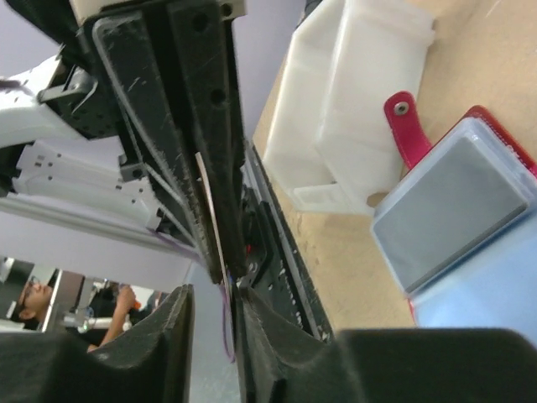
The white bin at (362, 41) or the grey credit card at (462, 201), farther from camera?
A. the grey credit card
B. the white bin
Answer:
B
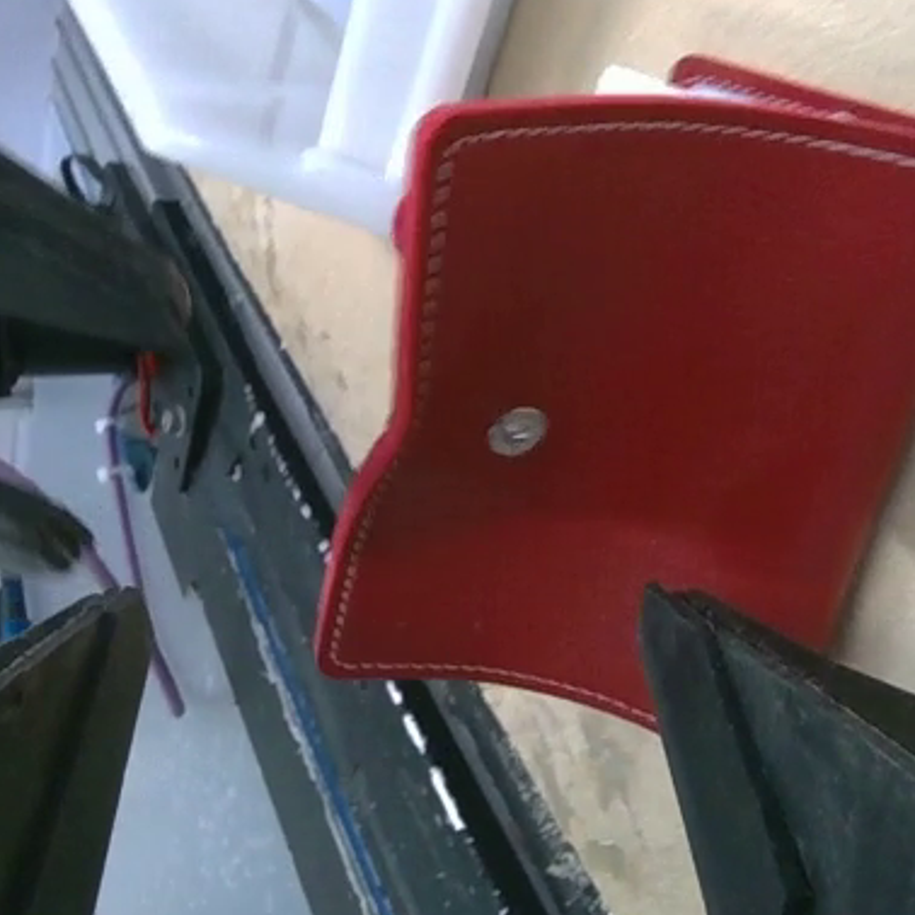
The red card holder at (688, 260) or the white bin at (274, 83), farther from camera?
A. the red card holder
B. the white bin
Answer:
B
